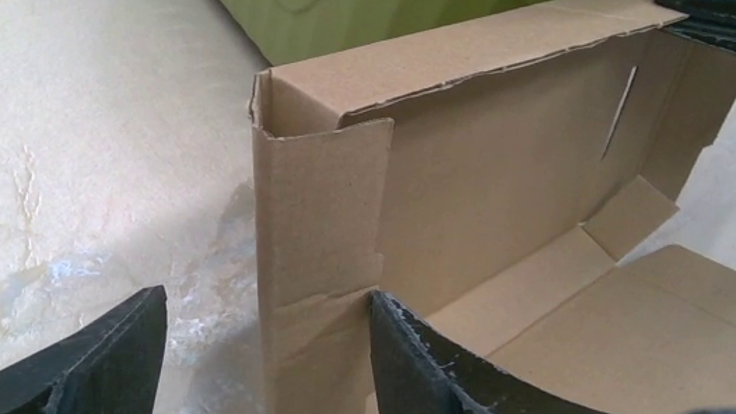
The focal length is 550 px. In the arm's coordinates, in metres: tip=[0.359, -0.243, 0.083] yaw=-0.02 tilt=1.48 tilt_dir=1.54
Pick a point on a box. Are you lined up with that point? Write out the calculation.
Box: at (476, 167)
Going straight down, the gripper lands at: (267, 302)
Gap right in the picture ≈ 0.074 m
Gap up in the picture ≈ 0.061 m
Picture right, in the arm's axes = (cos(yaw), sin(yaw)) = (cos(-0.02), sin(-0.02)) = (1.000, -0.020)
Picture up, in the arm's axes = (-sin(yaw), cos(yaw)) = (0.020, 1.000)
Move = gap right * picture right + gap up * picture up = 0.074 * (1.000, -0.020) + 0.061 * (0.020, 1.000) = (0.075, 0.060) m
New position = tip + move = (0.359, -0.243) + (0.075, 0.060) = (0.434, -0.183) m
Distance to move = sqrt(0.075^2 + 0.060^2) = 0.096 m
Lined up (within 0.02 m)? 0.096 >= 0.02, so no
